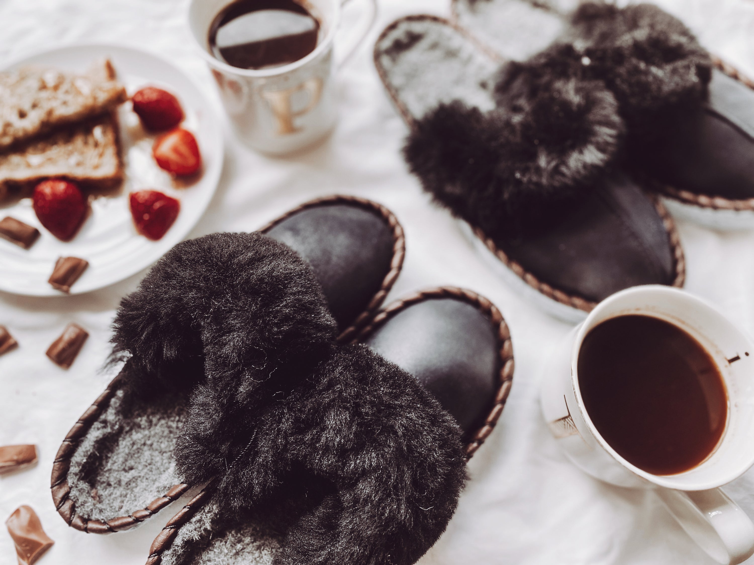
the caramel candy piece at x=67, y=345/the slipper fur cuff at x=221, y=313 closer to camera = The slipper fur cuff
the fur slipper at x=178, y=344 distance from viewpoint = 12 inches
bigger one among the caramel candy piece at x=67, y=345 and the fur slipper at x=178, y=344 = The fur slipper
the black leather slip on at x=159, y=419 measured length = 10 inches
